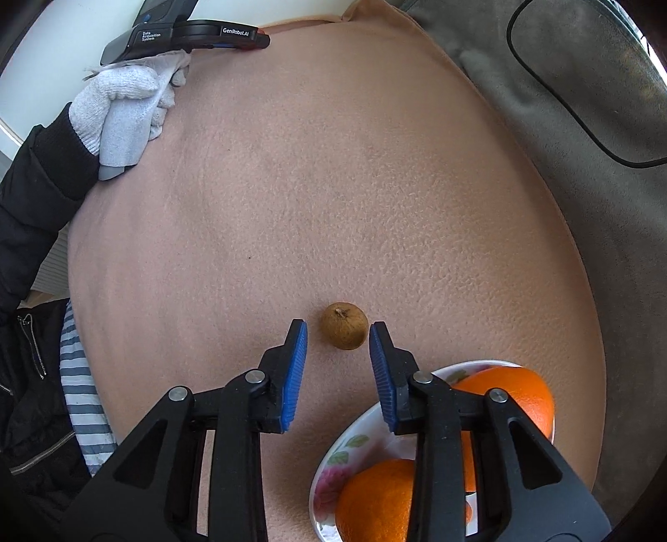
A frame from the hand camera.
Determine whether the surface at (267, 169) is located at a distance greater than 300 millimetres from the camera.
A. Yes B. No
B.
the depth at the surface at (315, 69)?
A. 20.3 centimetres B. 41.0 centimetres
A.
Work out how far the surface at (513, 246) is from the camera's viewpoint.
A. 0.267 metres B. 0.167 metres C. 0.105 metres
B.
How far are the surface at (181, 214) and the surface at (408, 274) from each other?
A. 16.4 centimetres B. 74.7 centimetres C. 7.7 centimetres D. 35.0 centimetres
A.
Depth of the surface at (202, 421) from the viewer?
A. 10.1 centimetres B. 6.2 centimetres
B.
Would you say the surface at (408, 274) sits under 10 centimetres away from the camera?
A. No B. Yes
A.
